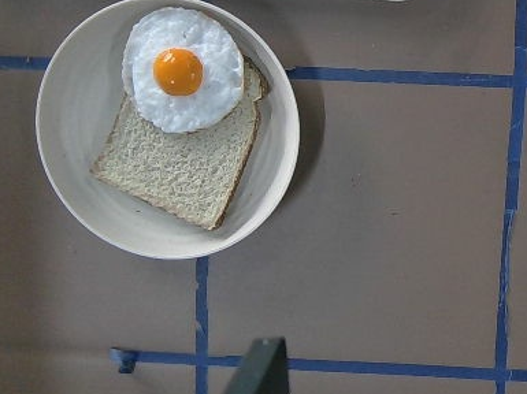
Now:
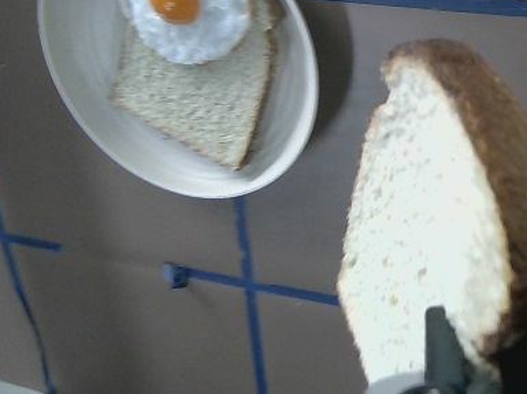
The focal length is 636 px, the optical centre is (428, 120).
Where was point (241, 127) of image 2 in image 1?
[221, 188]
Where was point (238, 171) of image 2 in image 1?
[212, 232]
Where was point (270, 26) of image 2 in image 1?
[258, 97]
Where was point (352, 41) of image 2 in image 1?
[324, 111]
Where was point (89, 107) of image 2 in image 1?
[67, 181]
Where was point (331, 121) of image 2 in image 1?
[302, 182]
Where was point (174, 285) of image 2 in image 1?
[119, 372]
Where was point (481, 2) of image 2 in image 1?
[429, 76]
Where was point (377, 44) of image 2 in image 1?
[344, 113]
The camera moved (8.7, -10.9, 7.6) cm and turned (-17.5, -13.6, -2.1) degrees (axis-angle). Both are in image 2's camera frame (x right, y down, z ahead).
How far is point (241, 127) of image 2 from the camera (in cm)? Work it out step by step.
Match in image 1: (221, 188)
Lens distortion: small
Corrected for the turn = (221, 188) rotated by (17.5, 13.6, 2.1) degrees = (379, -12)
Parallax in y = -12 - 127 = -139 px
Pixels from centre = -12 - 120 = -132 px
Depth = (focal length · move down - pixels from centre · move ahead) / parallax = (636 · (-10.9) - (-132) · 7.6) / (-139) = (-6932.4 - (-1003.2)) / (-139) = -5929.2 / (-139) = 42.7 cm
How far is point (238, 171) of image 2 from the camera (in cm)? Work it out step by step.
Match in image 1: (212, 232)
Lens distortion: small
Corrected for the turn = (212, 232) rotated by (17.5, 13.6, 2.1) degrees = (372, 30)
Parallax in y = 30 - 171 = -141 px
Pixels from centre = 30 - 120 = -90 px
Depth = (focal length · move down - pixels from centre · move ahead) / parallax = (636 · (-10.9) - (-90) · 7.6) / (-141) = (-6932.4 - (-684)) / (-141) = -6248.4 / (-141) = 44.3 cm
